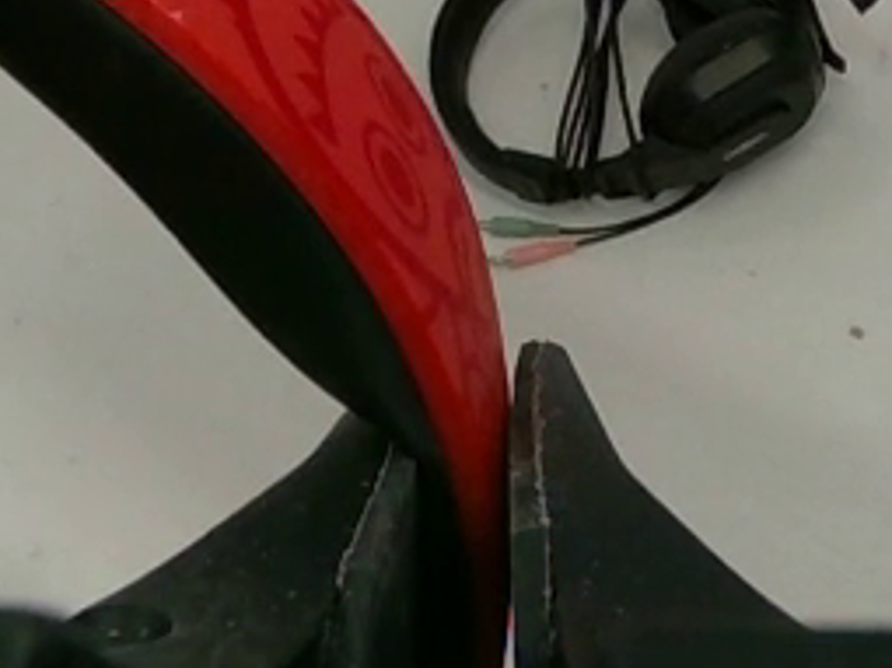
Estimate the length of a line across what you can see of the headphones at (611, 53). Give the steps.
True span ≈ 19.7 cm
Edge pixels: (430, 67), (828, 38)
Span in pixels = √((828 - 430)² + (67 - 38)²) = 399 px
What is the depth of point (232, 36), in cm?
9.4
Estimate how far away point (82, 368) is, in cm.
64.9
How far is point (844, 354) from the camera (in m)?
0.613
